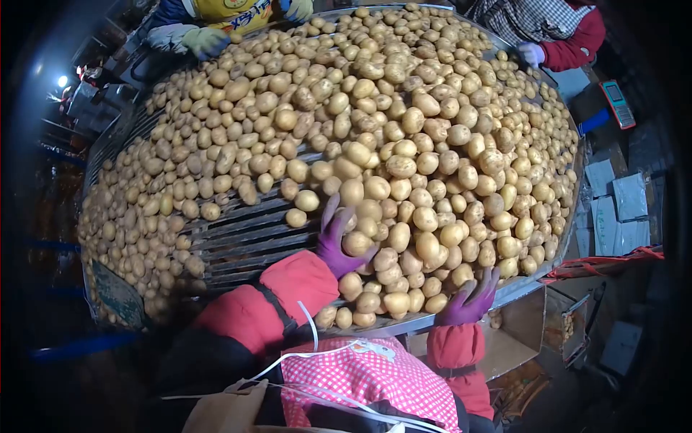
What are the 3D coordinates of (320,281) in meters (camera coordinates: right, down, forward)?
(-0.038, 0.105, 0.379)

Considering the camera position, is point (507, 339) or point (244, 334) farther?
point (507, 339)

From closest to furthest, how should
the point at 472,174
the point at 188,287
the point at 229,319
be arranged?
the point at 229,319
the point at 472,174
the point at 188,287

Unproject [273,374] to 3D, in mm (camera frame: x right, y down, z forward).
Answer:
(-74, 166, 191)

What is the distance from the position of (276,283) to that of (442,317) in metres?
0.315

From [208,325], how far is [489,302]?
50.0 centimetres

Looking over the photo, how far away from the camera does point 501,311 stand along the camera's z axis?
61.1 cm

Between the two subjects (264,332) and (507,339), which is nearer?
(264,332)

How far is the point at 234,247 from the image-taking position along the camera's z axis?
51.1cm

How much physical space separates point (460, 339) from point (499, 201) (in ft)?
0.877

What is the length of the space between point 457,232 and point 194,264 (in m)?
0.582

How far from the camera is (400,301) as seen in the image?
37.7cm

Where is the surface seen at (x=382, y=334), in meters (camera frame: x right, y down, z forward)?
(0.083, 0.234, 0.412)

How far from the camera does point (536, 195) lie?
37.5 centimetres

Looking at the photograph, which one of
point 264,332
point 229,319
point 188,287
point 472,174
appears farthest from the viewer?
point 188,287

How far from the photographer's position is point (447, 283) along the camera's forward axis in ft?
1.376

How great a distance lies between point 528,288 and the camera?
0.382m

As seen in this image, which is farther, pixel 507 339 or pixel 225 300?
pixel 507 339

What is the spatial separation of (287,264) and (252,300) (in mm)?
102

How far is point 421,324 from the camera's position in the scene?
1.318 ft

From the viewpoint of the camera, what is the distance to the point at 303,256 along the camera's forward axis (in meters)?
0.404

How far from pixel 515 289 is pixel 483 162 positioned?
316 millimetres

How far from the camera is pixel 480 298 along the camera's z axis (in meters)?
0.337
